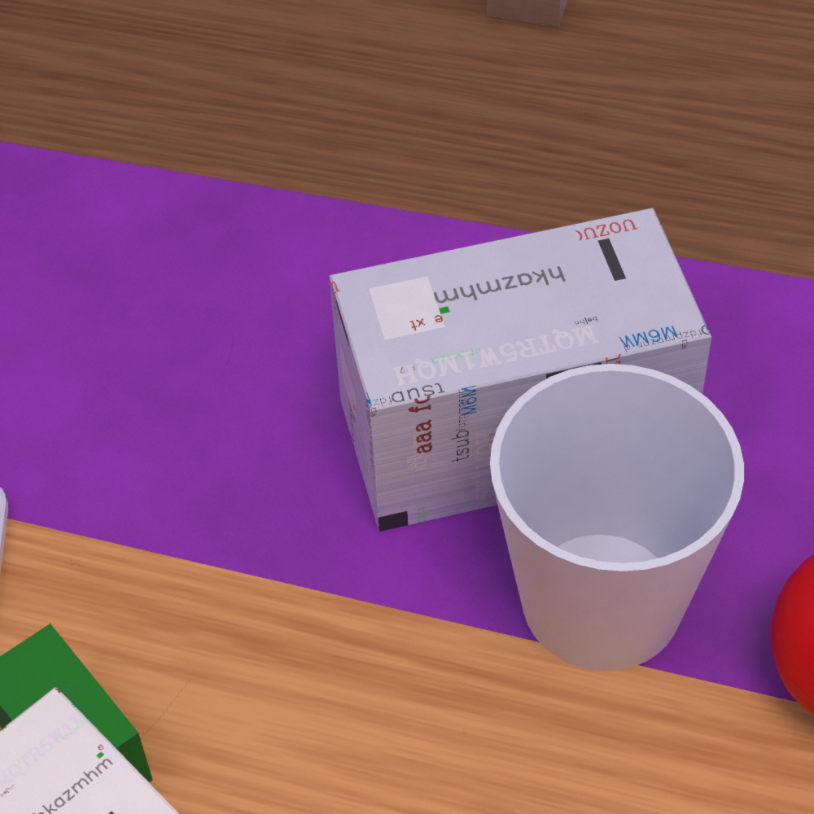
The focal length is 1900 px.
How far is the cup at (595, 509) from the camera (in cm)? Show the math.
Real span ≈ 10.7 cm
Opposite edges: (534, 636), (662, 373)
Apparent span = √((662 − 534)² + (636 − 373)²) = 292 px
Distance = focal length × real span / apparent span = 1900 × 10.7 / 292 = 69.6 cm
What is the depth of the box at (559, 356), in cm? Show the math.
Real span ≈ 14.4 cm
Opposite edges: (342, 406), (705, 324)
Apparent span = √((705 − 342)² + (406 − 324)²) = 372 px
Distance = focal length × real span / apparent span = 1900 × 14.4 / 372 = 73.5 cm
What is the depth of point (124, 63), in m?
1.99
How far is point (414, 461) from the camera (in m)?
0.69
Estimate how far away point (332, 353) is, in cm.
77.1
